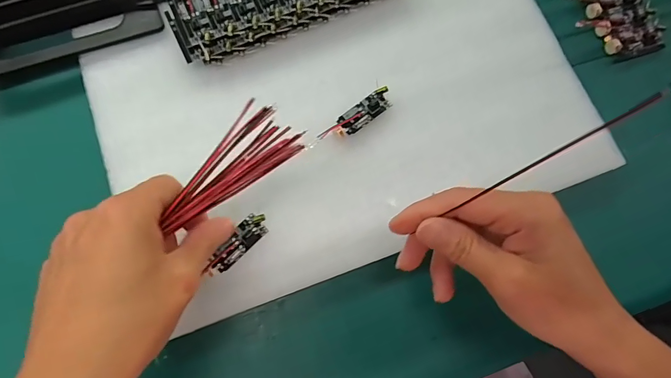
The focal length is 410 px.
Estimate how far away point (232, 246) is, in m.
0.239
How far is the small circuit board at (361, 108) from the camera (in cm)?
26.7
